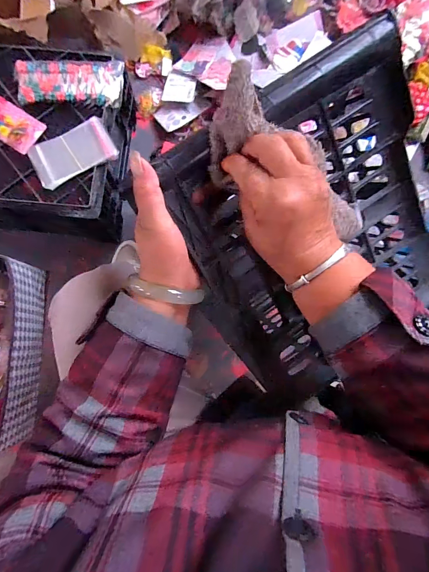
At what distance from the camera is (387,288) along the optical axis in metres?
0.260

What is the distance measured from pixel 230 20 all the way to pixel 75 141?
0.561m

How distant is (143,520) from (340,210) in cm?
31.3

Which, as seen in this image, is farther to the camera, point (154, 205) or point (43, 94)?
point (43, 94)

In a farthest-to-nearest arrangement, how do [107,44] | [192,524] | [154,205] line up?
[107,44] → [154,205] → [192,524]

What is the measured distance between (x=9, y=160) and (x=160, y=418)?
663 mm

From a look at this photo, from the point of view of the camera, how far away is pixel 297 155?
253 mm

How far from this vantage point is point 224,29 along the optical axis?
35.22 inches

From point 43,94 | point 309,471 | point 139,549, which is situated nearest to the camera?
point 139,549

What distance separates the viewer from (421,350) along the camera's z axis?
0.256 meters

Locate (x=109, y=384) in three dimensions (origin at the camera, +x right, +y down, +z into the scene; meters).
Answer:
(-0.093, 0.086, 0.276)

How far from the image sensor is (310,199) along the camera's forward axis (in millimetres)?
242

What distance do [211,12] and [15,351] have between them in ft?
3.186

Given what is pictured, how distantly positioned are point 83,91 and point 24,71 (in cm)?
12.8

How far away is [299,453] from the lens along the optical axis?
236 millimetres

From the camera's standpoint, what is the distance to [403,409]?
263mm

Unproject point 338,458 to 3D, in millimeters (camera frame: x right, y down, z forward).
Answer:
(90, 126, 234)

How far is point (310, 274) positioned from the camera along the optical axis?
278 millimetres

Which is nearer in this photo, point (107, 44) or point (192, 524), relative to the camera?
point (192, 524)

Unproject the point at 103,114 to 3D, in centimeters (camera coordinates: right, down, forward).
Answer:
(-24.6, -37.5, 70.7)

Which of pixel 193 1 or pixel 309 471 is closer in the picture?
pixel 309 471

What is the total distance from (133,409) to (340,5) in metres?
1.104

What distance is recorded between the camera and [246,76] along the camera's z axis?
230 mm
